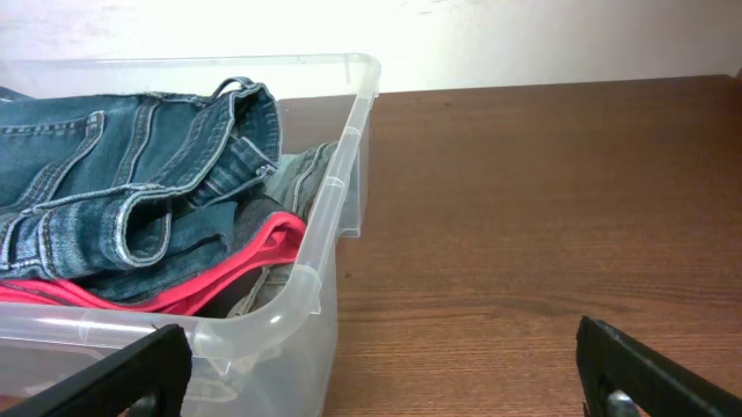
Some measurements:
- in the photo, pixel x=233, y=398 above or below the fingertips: below
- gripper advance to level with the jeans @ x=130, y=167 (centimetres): 17.9
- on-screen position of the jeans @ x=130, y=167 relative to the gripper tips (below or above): above
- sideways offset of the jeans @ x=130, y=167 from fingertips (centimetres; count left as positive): 16.9
